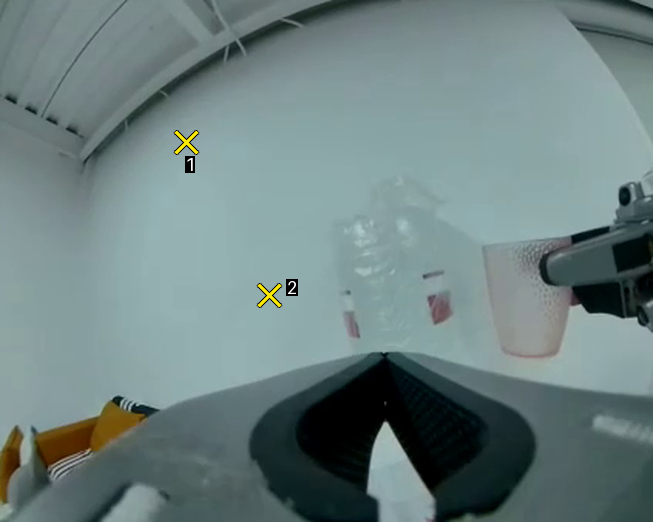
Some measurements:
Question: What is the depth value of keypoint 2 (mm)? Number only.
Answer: 894

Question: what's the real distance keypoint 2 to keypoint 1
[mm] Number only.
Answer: 1015

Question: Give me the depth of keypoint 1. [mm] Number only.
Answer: 1162

